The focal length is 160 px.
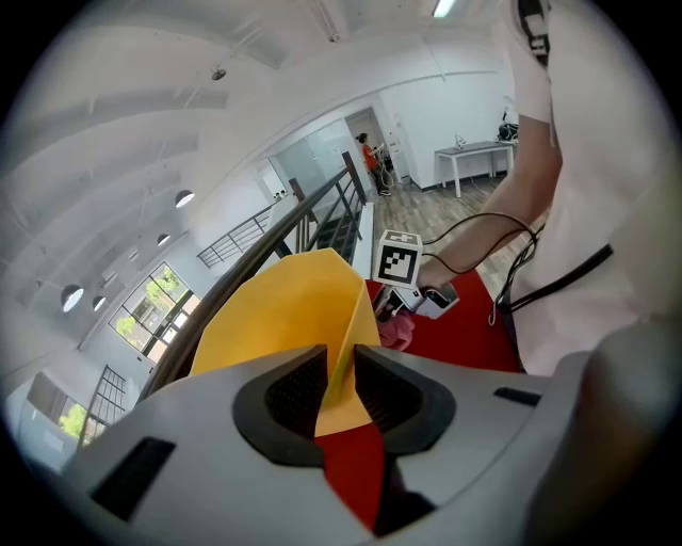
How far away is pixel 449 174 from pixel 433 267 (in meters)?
3.806

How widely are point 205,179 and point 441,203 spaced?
18.424 feet

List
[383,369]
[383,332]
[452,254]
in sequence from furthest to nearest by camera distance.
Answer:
[383,332], [452,254], [383,369]

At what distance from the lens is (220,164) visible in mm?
3049

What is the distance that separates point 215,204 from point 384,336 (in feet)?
18.106

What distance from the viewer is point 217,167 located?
3089 millimetres

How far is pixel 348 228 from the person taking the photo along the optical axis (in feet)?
6.439

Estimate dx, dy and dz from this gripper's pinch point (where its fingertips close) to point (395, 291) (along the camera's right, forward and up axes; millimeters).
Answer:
(77, 133, 18)

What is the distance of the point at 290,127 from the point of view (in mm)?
2746

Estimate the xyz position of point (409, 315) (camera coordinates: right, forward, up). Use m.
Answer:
(0.140, 0.310, -0.095)

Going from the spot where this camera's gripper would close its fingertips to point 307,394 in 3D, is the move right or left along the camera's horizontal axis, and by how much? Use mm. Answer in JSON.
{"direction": "left", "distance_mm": 27}

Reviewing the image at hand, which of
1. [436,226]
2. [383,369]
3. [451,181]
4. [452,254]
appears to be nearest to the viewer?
[383,369]

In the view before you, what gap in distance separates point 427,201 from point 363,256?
6.416 feet

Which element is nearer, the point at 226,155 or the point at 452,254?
the point at 452,254

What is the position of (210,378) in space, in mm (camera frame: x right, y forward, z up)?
(-59, 52, -49)

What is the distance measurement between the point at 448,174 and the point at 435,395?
4033 millimetres

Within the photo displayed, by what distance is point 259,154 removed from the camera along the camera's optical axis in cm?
307.9

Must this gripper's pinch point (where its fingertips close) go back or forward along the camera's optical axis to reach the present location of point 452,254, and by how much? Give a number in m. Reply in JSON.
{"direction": "forward", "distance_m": 0.124}

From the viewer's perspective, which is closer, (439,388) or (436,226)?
(439,388)

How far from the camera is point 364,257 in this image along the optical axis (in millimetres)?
1866

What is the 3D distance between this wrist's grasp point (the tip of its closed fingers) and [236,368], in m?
0.076

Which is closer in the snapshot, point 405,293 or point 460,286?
point 405,293

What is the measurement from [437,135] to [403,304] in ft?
12.813

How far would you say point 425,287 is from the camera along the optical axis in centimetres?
26.0

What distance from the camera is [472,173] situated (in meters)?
2.411

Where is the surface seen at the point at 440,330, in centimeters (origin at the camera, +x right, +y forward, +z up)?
(22.9, 32.4, -14.2)

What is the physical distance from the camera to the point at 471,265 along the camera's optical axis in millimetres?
225
